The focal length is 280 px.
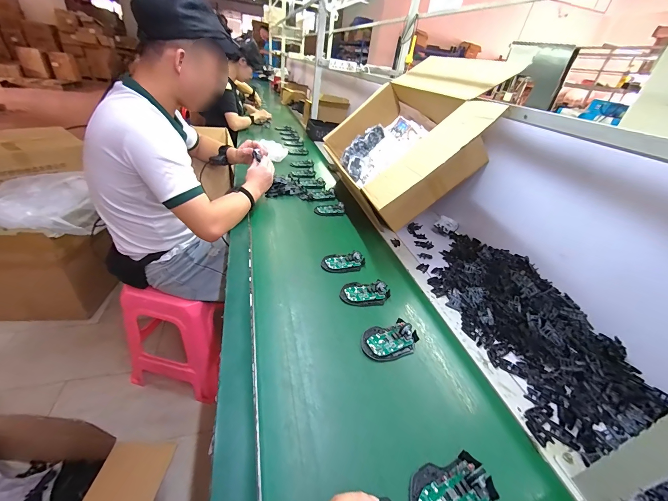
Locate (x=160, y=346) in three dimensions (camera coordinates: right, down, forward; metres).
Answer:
(-0.787, 0.436, 1.283)

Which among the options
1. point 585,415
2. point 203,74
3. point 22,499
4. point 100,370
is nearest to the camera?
point 585,415

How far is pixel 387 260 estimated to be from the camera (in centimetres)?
77.2

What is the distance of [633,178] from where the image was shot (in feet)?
1.95

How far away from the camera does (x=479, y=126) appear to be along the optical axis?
0.61 m

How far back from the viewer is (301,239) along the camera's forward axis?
0.80 meters

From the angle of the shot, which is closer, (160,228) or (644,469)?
(644,469)

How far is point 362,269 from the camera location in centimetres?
72.7

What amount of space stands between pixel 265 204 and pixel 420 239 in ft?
1.72

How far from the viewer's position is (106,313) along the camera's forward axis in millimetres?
1420

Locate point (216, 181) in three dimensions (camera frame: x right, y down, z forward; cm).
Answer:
(-46.4, -27.2, 111.6)

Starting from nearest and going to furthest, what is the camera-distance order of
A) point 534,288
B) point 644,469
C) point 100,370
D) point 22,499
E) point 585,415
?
1. point 644,469
2. point 585,415
3. point 534,288
4. point 22,499
5. point 100,370

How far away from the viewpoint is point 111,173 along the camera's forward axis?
655mm

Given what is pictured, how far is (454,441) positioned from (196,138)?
111.5 centimetres

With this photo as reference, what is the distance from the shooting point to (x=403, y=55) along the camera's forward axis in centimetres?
175.2

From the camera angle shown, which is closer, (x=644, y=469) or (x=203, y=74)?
(x=644, y=469)

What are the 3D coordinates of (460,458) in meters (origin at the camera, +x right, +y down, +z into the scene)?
(0.170, 0.281, 0.381)

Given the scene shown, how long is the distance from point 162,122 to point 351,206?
60.8 centimetres

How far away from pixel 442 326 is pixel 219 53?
831 mm

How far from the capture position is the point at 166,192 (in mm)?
680

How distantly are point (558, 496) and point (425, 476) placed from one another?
18.5 cm

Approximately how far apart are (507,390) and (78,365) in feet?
5.29

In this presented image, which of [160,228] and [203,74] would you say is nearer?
[203,74]
